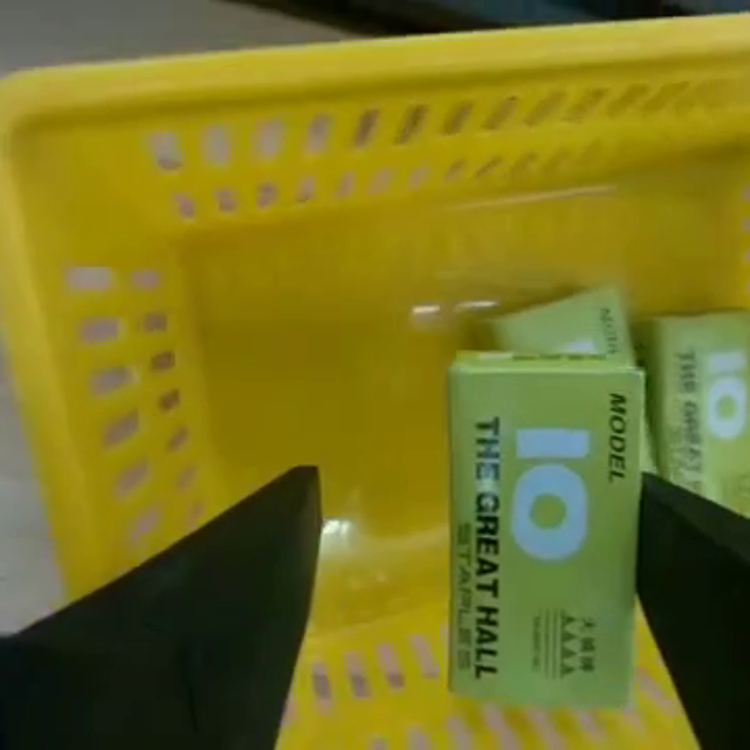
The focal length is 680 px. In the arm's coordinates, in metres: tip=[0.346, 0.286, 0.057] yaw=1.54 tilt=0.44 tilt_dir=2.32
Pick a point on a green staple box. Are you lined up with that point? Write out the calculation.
Green staple box: at (542, 519)
Going straight down, the gripper lands at: (474, 499)
Offset right in the image: about 0.003 m
Offset up in the image: about 0.001 m
Image right, in the arm's axes = (cos(yaw), sin(yaw)) = (cos(1.54), sin(1.54)) = (0.031, 1.000)
Image up, in the arm's axes = (-sin(yaw), cos(yaw)) = (-1.000, 0.031)
Move = offset right * image right + offset up * image up = 0.003 * (0.031, 1.000) + 0.001 * (-1.000, 0.031) = (-0.001, 0.003) m
New position = tip + move = (0.346, 0.286) + (-0.001, 0.003) = (0.345, 0.289) m
Length of the move = sqrt((-0.001)^2 + 0.003^2) = 0.003 m
Lined up (within 0.02 m)? 0.003 < 0.02, so yes
